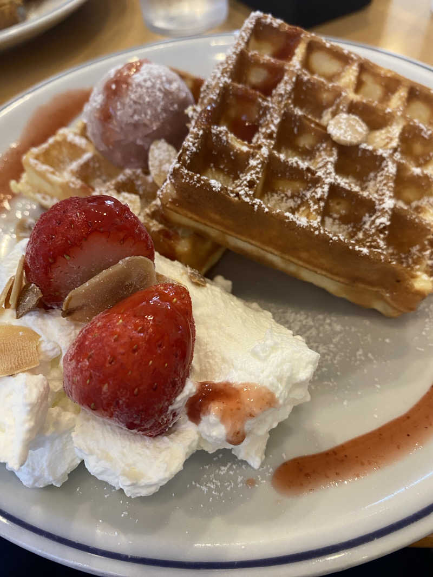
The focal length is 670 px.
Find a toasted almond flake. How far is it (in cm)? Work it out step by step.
Location: (109, 289)
Opposite edges: (61, 313), (153, 263)
Size in pixels = √((153 − 61)² + (313 − 263)²) = 105 px
Physical size ≈ 2.4 cm
Depth = focal length × physical size ÷ size in pixels = 670 × 2.4 ÷ 105 = 15.3 cm
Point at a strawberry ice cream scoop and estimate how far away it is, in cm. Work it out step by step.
Location: (136, 112)
Opposite edges: (96, 146), (178, 76)
Size in pixels = √((178 − 96)² + (146 − 76)²) = 108 px
Physical size ≈ 3.2 cm
Depth = focal length × physical size ÷ size in pixels = 670 × 3.2 ÷ 108 = 19.9 cm
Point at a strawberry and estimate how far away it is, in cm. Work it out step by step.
Location: (135, 359)
Opposite edges: (100, 415), (179, 285)
Size in pixels = √((179 − 100)² + (415 − 285)²) = 152 px
Physical size ≈ 3.2 cm
Depth = focal length × physical size ÷ size in pixels = 670 × 3.2 ÷ 152 = 14.1 cm
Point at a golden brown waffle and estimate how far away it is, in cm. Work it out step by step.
Location: (103, 177)
Opposite edges: (30, 149), (221, 255)
Size in pixels = √((221 − 30)² + (255 − 149)²) = 218 px
Physical size ≈ 6.6 cm
Depth = focal length × physical size ÷ size in pixels = 670 × 6.6 ÷ 218 = 20.3 cm
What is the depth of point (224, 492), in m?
0.155
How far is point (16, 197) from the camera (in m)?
0.218
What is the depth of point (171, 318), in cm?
14.2
